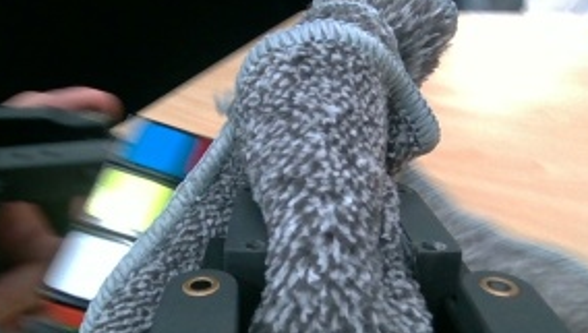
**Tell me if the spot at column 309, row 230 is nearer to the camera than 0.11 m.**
Yes.

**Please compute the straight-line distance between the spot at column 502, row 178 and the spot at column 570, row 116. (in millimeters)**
Roughly 86 mm.

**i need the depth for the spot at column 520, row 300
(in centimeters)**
Roughly 6.8 cm.

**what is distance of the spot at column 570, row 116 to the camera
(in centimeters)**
Roughly 33.2 cm.

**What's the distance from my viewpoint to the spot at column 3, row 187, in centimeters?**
Roughly 15.6 cm.

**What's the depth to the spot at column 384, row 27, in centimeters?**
Roughly 10.4 cm.

